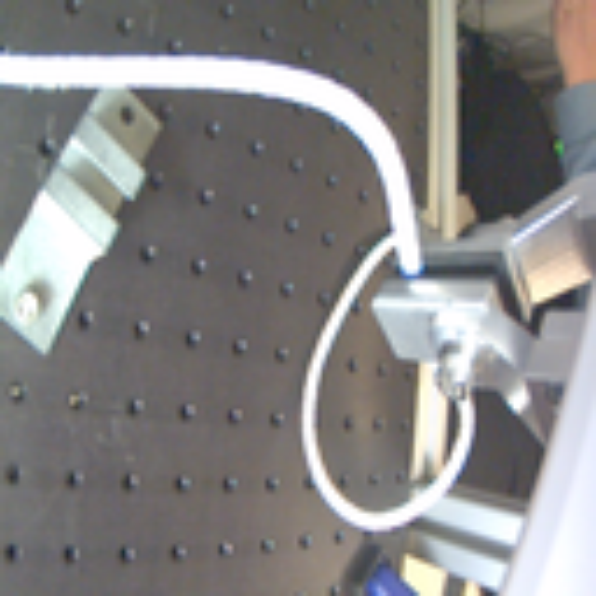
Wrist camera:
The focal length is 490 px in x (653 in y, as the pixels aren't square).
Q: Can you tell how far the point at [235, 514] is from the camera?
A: 24.2 centimeters
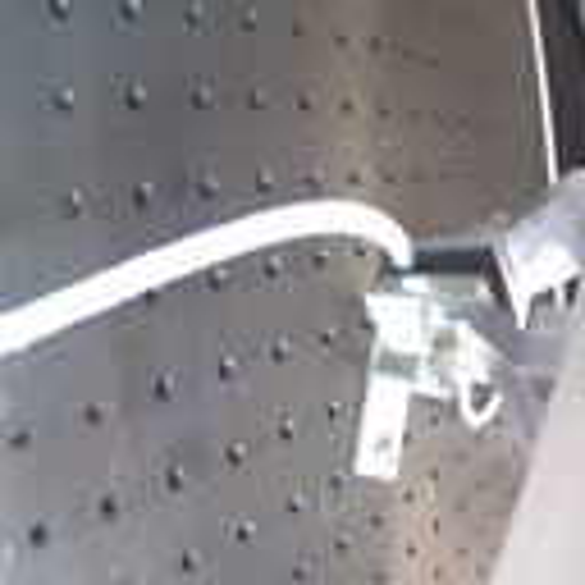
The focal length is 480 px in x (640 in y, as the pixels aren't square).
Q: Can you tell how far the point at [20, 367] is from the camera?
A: 12.9 centimeters
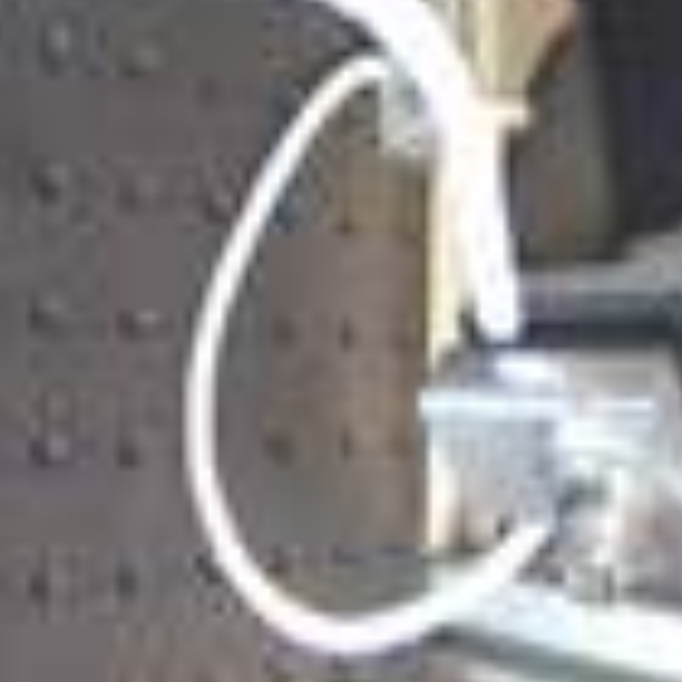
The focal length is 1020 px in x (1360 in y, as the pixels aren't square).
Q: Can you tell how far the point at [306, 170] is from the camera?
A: 30.4 centimeters
